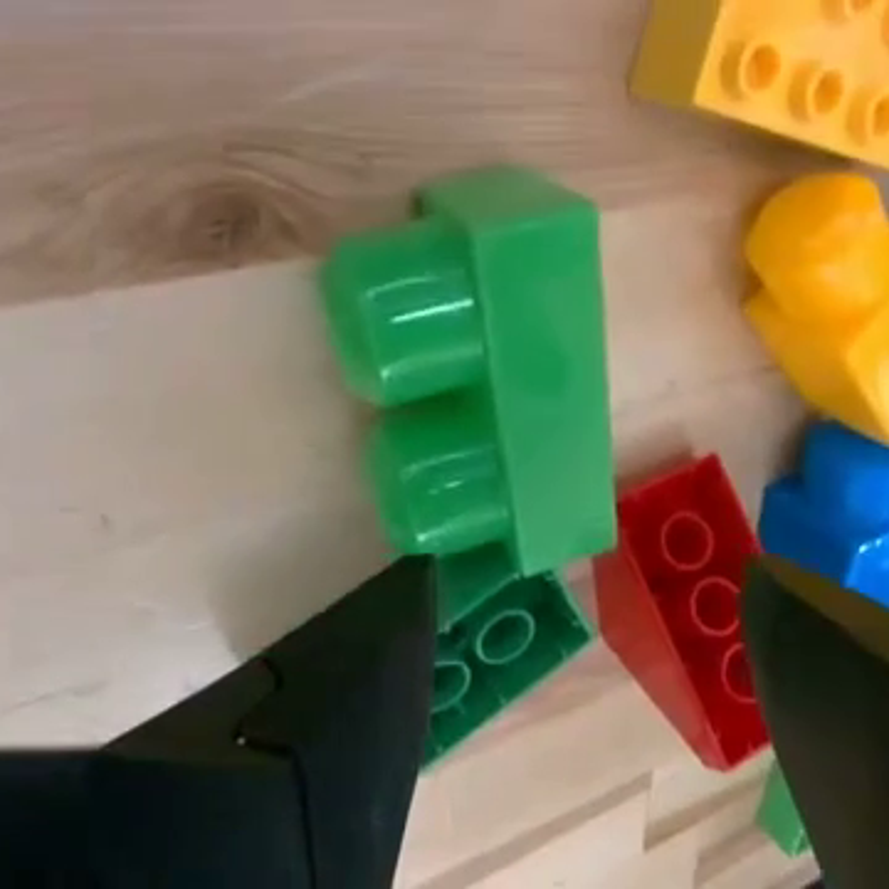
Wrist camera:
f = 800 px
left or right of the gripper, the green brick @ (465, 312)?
left

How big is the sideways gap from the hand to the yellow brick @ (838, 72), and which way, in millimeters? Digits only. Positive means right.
42

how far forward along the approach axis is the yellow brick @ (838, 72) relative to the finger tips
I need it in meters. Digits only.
0.052

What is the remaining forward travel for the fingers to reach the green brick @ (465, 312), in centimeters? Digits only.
2.0

